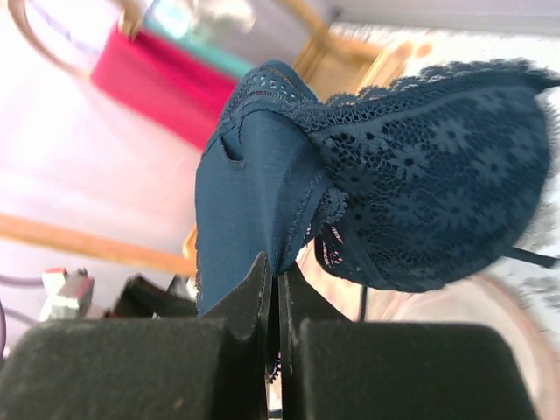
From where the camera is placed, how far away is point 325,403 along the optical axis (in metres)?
0.03

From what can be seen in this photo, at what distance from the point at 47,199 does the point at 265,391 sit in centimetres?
76.2

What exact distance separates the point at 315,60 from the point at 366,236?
548 mm

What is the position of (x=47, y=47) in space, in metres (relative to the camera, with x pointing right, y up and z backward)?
(-0.385, 0.275, -0.563)

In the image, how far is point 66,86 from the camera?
0.60m

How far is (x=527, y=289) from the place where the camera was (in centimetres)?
34.8

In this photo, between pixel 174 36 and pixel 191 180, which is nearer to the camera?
pixel 174 36

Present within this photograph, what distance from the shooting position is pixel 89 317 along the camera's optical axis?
1.050ft

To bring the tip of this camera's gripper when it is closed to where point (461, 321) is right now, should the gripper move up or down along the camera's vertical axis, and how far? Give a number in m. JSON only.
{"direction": "down", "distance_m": 0.102}

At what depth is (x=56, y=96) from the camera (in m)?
0.60

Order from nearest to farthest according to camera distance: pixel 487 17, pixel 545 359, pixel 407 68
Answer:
1. pixel 545 359
2. pixel 487 17
3. pixel 407 68

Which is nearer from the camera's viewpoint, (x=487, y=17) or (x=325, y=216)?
(x=325, y=216)

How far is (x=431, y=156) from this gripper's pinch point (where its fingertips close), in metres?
0.08

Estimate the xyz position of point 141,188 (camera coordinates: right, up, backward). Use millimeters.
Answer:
(-305, 56, -753)

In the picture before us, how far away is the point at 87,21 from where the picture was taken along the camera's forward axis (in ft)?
1.87

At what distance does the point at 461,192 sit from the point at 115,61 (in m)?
0.46

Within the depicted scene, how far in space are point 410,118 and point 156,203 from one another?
2.366 ft

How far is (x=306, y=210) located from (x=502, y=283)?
1.117ft

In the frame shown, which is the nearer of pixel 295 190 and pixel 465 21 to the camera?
pixel 295 190

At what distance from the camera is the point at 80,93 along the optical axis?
0.61 meters

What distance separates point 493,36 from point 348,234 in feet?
1.51

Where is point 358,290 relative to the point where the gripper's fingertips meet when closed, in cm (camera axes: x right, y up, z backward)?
(11.3, -9.0, -34.4)

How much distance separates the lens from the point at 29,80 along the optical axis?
569mm

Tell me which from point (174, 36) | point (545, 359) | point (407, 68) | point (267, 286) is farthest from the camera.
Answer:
point (407, 68)

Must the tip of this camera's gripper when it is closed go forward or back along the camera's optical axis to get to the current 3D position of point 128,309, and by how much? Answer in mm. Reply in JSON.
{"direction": "forward", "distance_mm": 222}

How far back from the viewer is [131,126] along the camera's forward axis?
2.239 feet

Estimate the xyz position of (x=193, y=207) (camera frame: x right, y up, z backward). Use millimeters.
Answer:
(-211, 15, -838)
